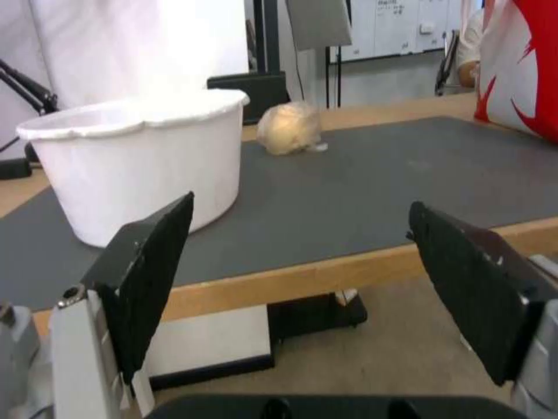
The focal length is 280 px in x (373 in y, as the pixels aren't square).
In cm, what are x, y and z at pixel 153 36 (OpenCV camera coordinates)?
(-34.4, -35.9, 76.7)

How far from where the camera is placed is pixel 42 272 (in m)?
0.266

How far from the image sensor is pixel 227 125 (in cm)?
29.5

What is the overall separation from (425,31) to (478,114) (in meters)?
2.834

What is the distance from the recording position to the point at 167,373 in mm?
1126

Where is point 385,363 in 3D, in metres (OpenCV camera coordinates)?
(0.437, 0.466, 1.151)

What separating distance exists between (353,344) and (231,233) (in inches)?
42.65

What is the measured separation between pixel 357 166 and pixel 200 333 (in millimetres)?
887

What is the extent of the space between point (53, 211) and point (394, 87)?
340.4cm

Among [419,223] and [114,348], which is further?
[419,223]

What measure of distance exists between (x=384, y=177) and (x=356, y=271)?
0.162 m

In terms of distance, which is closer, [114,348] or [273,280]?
[114,348]

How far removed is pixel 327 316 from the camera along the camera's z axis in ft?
4.235

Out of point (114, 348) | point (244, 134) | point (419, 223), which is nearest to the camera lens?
point (114, 348)

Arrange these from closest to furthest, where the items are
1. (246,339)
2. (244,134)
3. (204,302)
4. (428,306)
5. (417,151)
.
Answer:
(204,302) → (417,151) → (244,134) → (246,339) → (428,306)

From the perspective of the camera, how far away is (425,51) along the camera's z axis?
2.961 meters

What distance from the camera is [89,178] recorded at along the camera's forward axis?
252mm

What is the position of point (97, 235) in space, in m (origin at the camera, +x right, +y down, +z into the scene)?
(-0.184, 0.019, 0.284)

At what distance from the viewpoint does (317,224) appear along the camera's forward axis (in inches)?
11.95

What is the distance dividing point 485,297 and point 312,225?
8.74 inches

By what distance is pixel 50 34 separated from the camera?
73.7 centimetres

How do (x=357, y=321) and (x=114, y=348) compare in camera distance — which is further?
(x=357, y=321)

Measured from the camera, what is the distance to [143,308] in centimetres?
9.0
